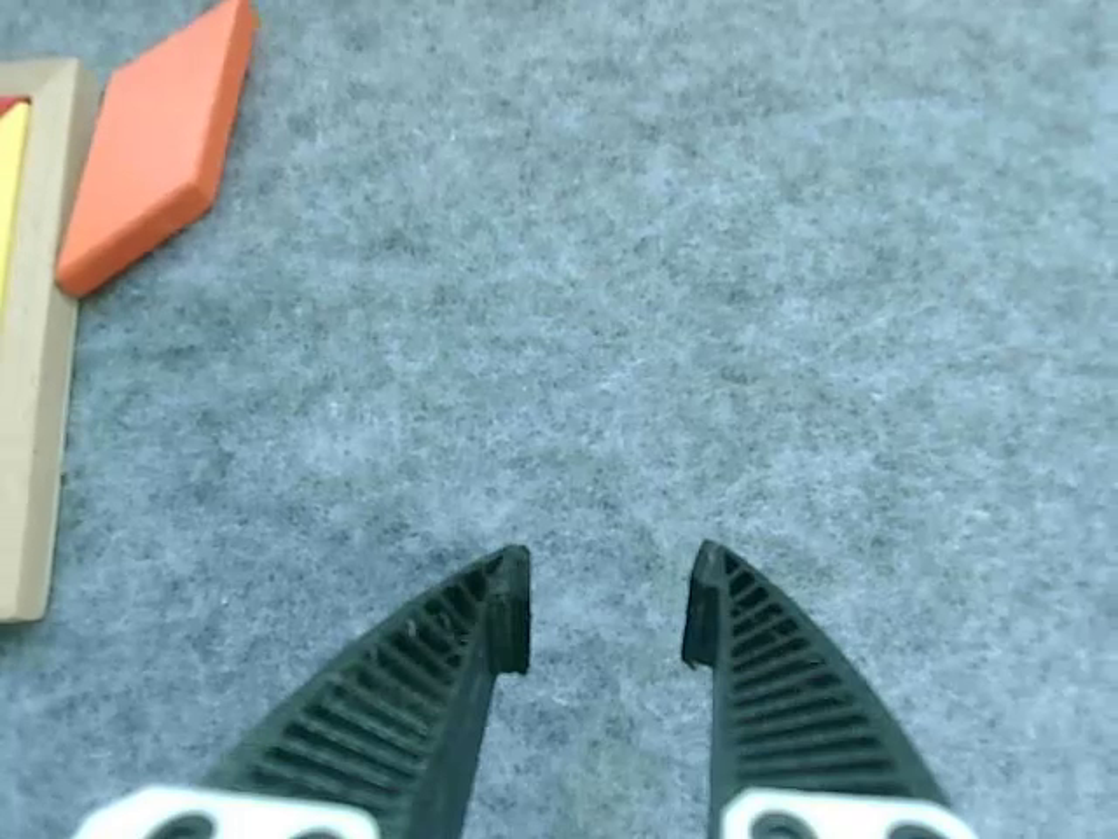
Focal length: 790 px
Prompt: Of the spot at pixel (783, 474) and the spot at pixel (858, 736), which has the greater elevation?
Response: the spot at pixel (858, 736)

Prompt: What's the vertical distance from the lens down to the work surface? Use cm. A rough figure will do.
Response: approximately 15 cm

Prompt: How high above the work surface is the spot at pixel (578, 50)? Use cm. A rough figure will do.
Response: approximately 0 cm

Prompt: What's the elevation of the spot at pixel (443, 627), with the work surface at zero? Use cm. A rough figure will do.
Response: approximately 4 cm

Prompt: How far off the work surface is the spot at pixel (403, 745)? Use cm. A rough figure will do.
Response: approximately 6 cm

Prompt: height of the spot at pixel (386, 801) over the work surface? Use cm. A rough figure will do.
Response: approximately 6 cm

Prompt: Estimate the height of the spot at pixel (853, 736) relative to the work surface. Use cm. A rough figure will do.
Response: approximately 5 cm

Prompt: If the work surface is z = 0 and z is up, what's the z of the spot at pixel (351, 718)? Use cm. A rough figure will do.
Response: approximately 6 cm

